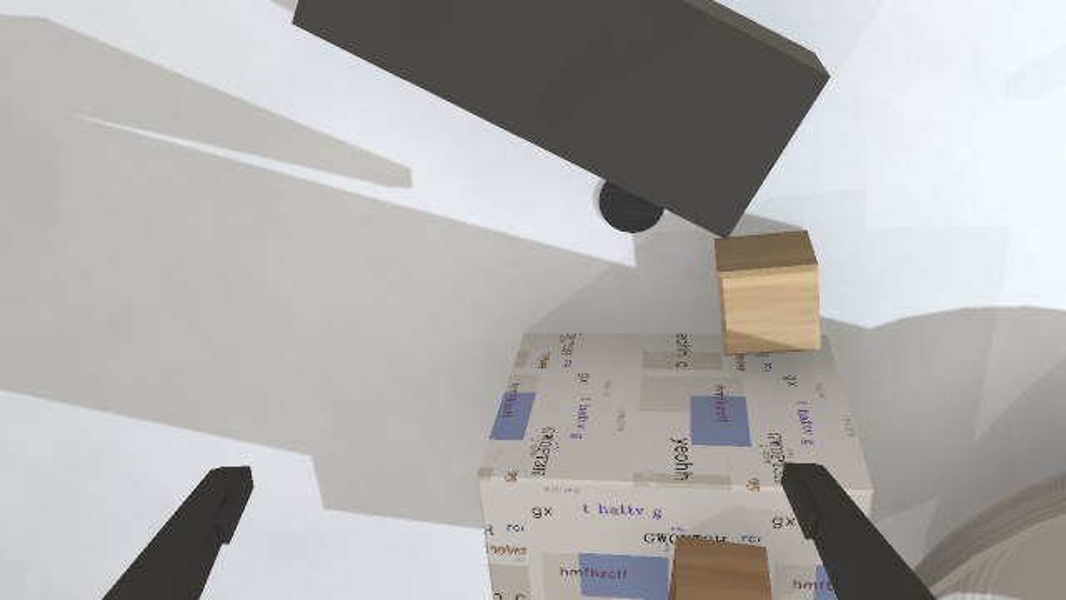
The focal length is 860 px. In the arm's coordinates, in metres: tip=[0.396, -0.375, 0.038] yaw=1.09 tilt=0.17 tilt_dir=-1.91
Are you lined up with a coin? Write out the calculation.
Coin: pixel (627, 209)
Where the gripper would land: (578, 249)
Gap right in the image ~ 0.014 m
Gap up in the image ~ 0.015 m
Image right, in the arm's axes = (cos(yaw), sin(yaw)) = (cos(1.09), sin(1.09)) = (0.462, 0.887)
Image up, in the arm's axes = (-sin(yaw), cos(yaw)) = (-0.887, 0.462)
Move = gap right * image right + gap up * image up = 0.014 * (0.462, 0.887) + 0.015 * (-0.887, 0.462) = (-0.007, 0.019) m
Target = tip + move = (0.396, -0.375) + (-0.007, 0.019) = (0.389, -0.356) m
Distance to move = sqrt((-0.007)**2 + 0.019**2) = 0.02025 m
Lined up (within 0.02 m)? 0.02025 >= 0.02, so no
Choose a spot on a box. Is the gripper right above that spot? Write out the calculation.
Box: pixel (657, 462)
Where the gripper would land: (578, 249)
Gap right in the image ~ 0.027 m
Gap up in the image ~ -0.026 m
Image right, in the arm's axes = (cos(yaw), sin(yaw)) = (cos(1.09), sin(1.09)) = (0.462, 0.887)
Image up, in the arm's axes = (-sin(yaw), cos(yaw)) = (-0.887, 0.462)
Move = gap right * image right + gap up * image up = 0.027 * (0.462, 0.887) + (-0.026) * (-0.887, 0.462) = (0.036, 0.012) m
Target = tip + move = (0.396, -0.375) + (0.036, 0.012) = (0.432, -0.363) m
Distance to move = sqrt(0.036**2 + 0.012**2) = 0.038 m
Lined up (within 0.02 m)? 0.038 >= 0.02, so no
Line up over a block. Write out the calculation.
Block: pixel (768, 294)
Where the gripper would land: (578, 249)
Gap right in the image ~ 0.055 m
Gap up in the image ~ 0.003 m
Image right, in the arm's axes = (cos(yaw), sin(yaw)) = (cos(1.09), sin(1.09)) = (0.462, 0.887)
Image up, in the arm's axes = (-sin(yaw), cos(yaw)) = (-0.887, 0.462)
Move = gap right * image right + gap up * image up = 0.055 * (0.462, 0.887) + 0.003 * (-0.887, 0.462) = (0.023, 0.050) m
Target = tip + move = (0.396, -0.375) + (0.023, 0.050) = (0.419, -0.325) m
Distance to move = sqrt(0.023**2 + 0.050**2) = 0.055 m
Already lined up (within 0.02 m)? 0.055 >= 0.02, so no
